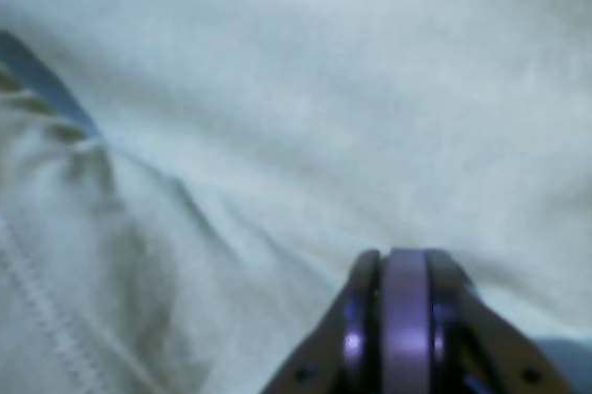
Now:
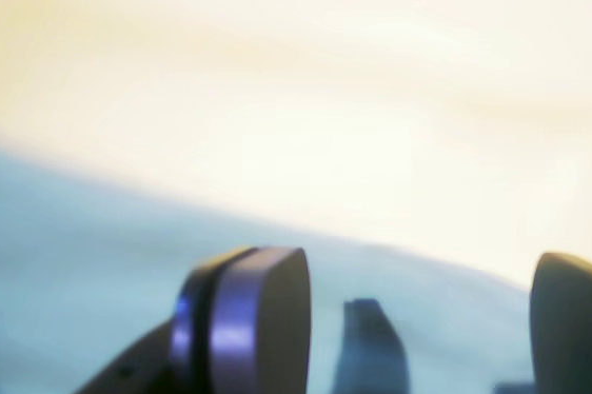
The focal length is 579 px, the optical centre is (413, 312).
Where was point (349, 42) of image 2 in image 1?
out of view
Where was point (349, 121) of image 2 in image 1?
out of view
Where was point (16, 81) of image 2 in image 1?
out of view
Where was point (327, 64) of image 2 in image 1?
out of view
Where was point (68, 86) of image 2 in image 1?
out of view
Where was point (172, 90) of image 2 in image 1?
out of view
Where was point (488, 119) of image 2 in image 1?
out of view
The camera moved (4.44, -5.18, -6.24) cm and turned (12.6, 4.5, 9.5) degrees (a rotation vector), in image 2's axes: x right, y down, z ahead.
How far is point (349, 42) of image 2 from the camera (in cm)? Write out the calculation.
Same point in image 1: out of view, so can't triangulate
Estimated depth ≈ 18.4 cm
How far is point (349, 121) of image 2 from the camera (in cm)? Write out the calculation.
Same point in image 1: out of view, so can't triangulate
Estimated depth ≈ 18.1 cm
